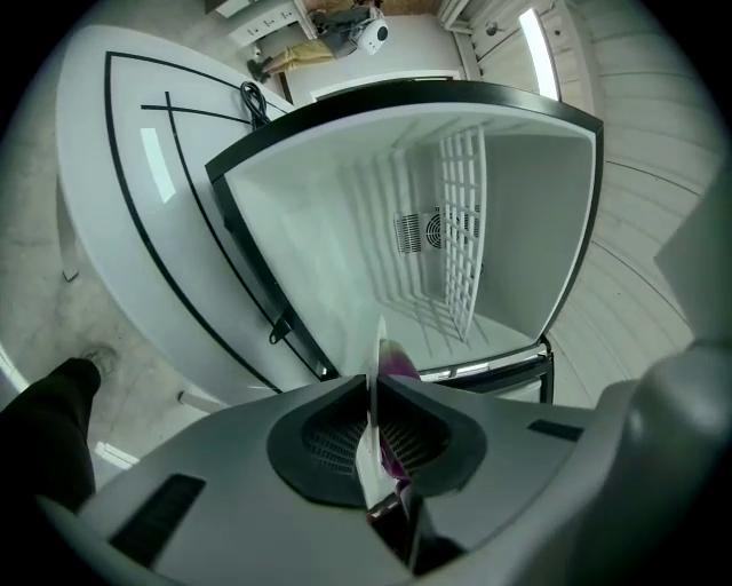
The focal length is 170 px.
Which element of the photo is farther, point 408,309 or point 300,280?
point 408,309

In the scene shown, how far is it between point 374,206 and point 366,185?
0.044 metres

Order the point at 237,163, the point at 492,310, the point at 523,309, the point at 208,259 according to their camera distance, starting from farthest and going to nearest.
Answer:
the point at 492,310 > the point at 523,309 > the point at 208,259 > the point at 237,163

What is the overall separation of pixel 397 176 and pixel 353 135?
0.649 ft

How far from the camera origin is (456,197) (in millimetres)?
232

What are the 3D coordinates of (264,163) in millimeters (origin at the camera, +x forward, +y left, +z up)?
(120, 92, 113)

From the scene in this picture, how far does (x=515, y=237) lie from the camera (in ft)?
0.898

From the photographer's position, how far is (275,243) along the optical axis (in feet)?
0.611

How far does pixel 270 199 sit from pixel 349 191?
179 millimetres

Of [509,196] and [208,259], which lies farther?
[509,196]

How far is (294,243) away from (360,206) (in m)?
0.168

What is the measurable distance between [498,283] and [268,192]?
485 mm

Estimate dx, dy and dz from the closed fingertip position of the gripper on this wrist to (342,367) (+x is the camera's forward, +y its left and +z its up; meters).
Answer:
(0.203, 0.057, -0.097)

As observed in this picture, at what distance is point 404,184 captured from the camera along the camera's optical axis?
0.302 meters

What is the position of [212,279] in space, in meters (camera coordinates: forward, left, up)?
(0.150, 0.170, 0.011)

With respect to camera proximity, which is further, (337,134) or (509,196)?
(509,196)

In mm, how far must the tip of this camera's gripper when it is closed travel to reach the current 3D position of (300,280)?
171

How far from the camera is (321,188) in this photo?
301mm

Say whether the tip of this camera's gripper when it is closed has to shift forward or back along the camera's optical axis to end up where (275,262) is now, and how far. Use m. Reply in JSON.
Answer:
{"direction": "forward", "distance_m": 0.077}

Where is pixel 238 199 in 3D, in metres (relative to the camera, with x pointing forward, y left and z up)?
(0.137, 0.129, 0.090)

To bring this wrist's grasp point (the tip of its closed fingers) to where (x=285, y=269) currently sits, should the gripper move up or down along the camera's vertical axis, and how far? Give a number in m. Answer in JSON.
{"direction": "up", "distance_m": 0.079}

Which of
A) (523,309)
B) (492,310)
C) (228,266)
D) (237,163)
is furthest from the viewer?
(492,310)

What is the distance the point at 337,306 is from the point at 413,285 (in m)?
0.210

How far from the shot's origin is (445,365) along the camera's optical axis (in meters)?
0.299

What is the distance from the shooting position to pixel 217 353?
143mm

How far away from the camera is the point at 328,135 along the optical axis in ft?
0.364

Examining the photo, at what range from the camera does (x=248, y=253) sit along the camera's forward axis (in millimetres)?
178
